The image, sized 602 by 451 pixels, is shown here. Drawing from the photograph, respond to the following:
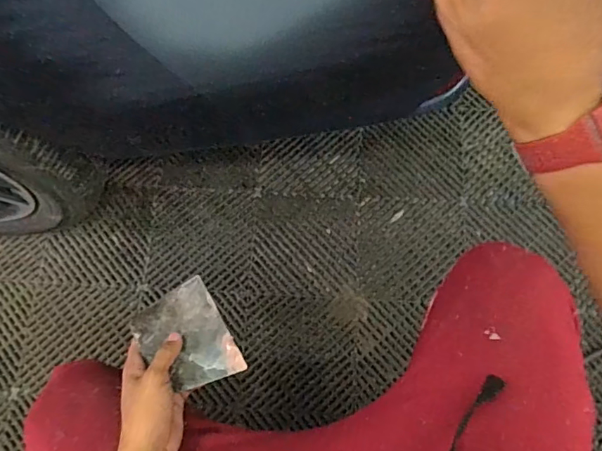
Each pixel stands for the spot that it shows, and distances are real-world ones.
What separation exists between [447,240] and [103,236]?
0.67 m

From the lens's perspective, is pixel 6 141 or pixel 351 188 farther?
pixel 351 188

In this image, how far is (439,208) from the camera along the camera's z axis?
952 millimetres

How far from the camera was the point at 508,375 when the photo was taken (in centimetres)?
50.7

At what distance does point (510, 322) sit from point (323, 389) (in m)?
0.41

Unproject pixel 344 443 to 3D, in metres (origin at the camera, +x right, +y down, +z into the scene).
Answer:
(0.047, 0.232, 0.519)

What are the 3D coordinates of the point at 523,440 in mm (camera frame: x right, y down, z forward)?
(223, 216, 488)

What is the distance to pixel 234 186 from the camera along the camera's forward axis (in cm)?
97.8

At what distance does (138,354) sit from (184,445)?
113mm

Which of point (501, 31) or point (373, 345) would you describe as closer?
point (501, 31)

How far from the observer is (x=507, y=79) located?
0.881 feet

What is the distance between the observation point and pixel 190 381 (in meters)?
0.54

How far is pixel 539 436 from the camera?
48.8 centimetres

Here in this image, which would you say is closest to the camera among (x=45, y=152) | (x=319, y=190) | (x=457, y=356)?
(x=457, y=356)

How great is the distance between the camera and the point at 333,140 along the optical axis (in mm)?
1000

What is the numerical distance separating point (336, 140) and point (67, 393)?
66.8 centimetres

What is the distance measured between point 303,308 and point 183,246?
0.867 ft

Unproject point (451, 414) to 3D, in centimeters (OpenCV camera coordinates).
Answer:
(15.5, 19.5, 50.2)

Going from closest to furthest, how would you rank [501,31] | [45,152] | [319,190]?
[501,31]
[45,152]
[319,190]

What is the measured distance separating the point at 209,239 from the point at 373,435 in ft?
1.76

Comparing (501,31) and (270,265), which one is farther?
(270,265)

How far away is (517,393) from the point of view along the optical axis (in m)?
0.50

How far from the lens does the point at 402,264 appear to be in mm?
915
